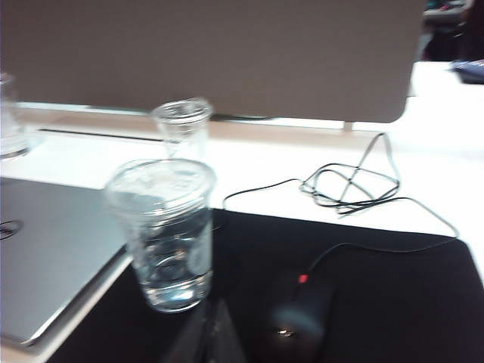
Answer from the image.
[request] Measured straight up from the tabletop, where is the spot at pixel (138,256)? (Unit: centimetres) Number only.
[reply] 7.4
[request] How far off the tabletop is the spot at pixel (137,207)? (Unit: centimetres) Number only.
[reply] 12.4
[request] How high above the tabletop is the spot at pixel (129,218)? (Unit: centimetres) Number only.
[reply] 11.8
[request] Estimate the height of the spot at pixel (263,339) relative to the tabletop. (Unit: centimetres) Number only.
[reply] 2.2
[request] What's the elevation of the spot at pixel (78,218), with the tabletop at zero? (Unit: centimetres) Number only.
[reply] 1.8
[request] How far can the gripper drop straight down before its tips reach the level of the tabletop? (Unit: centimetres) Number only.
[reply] 18.6
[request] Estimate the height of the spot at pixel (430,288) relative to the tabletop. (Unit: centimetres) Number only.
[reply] 0.0
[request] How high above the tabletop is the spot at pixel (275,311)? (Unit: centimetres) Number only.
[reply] 3.1
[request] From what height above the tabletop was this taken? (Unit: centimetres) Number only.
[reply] 26.5
